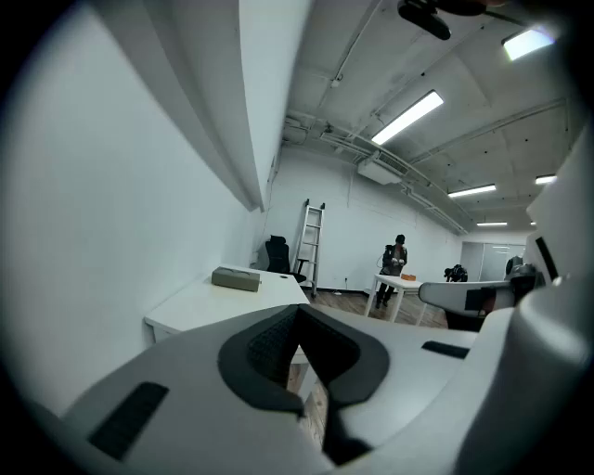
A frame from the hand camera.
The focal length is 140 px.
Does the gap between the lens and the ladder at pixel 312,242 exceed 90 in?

Yes

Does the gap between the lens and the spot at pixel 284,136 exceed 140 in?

No

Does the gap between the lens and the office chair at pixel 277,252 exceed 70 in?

Yes

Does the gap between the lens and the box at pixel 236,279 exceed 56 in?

No

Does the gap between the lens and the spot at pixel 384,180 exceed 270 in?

No

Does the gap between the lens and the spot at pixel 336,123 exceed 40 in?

Yes

